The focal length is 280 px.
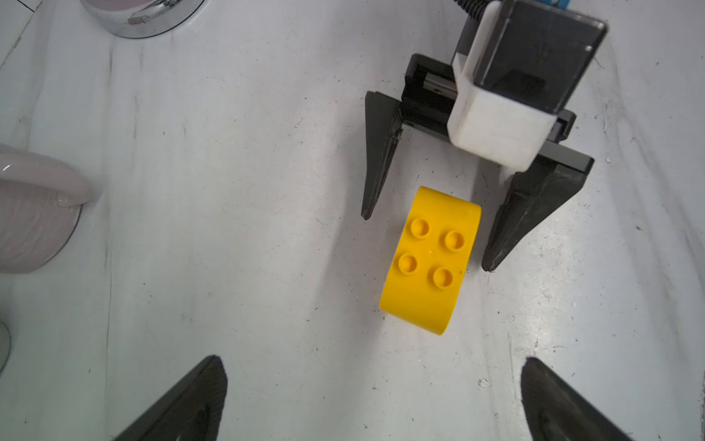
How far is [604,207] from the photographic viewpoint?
195 millimetres

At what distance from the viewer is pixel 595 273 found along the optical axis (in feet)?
0.620

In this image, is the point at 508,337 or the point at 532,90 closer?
the point at 532,90

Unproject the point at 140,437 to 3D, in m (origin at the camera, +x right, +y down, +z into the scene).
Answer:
(-0.046, 0.044, 0.066)

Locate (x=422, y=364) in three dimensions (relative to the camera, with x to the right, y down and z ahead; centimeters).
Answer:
(5.1, 9.7, 19.9)

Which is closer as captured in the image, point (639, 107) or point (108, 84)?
point (639, 107)

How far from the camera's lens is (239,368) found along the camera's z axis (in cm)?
22.2

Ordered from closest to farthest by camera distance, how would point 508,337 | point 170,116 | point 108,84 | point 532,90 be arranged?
point 532,90, point 508,337, point 170,116, point 108,84

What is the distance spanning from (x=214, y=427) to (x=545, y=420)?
0.097 m

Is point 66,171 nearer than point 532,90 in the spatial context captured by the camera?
No

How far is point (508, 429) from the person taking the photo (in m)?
0.183

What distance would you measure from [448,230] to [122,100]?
33.6cm

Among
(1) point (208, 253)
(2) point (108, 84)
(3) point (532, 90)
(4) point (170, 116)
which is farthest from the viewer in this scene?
(2) point (108, 84)

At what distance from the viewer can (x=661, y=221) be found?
0.187 m

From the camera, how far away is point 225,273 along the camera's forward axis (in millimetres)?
238

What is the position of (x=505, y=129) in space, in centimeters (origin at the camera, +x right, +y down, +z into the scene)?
(5.2, -2.9, 9.0)

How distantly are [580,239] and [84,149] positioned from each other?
440mm

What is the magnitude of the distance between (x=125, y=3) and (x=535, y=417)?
43.6 centimetres

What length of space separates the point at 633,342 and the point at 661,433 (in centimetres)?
5.3

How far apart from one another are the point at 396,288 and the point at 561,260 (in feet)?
0.485

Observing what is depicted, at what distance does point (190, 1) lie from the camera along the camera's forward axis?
11.71 inches

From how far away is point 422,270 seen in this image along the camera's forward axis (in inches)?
5.01

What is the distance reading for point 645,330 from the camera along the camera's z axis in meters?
0.177
